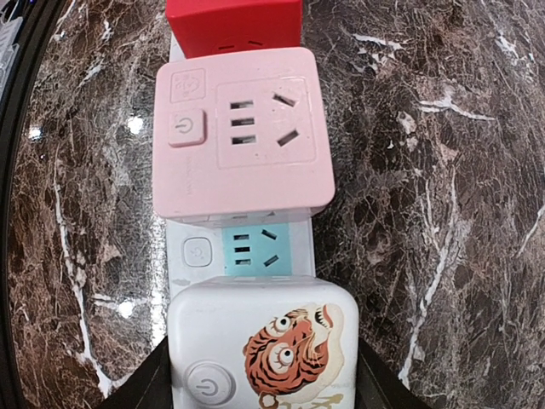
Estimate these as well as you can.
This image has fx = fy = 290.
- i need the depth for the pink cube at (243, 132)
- The camera is separated from the pink cube at (243, 132) by 9.1 cm.
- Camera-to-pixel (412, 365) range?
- Looking through the camera, pixel (412, 365) is about 15.8 cm away.
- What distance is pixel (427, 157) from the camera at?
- Seen from the camera, pixel (427, 157) lies at a depth of 17.4 cm.
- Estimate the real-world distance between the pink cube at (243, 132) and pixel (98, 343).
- The segment joining the pink cube at (243, 132) and pixel (98, 343) has a length of 19.1 cm.
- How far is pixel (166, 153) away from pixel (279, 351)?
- Pixel (279, 351) lies at a distance from pixel (166, 153) of about 7.0 cm.
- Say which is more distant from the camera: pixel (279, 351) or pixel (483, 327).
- Of pixel (279, 351) and pixel (483, 327), the camera is farther from pixel (483, 327).
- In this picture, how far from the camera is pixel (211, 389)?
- The camera is separated from pixel (211, 389) by 7.1 cm.
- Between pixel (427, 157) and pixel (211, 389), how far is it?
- The actual distance between pixel (211, 389) and pixel (427, 157) is close to 18.3 cm.
